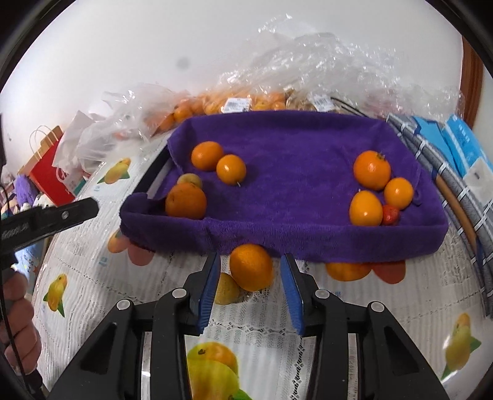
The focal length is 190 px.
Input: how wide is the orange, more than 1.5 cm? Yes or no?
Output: Yes
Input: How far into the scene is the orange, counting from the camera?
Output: 12.5 cm
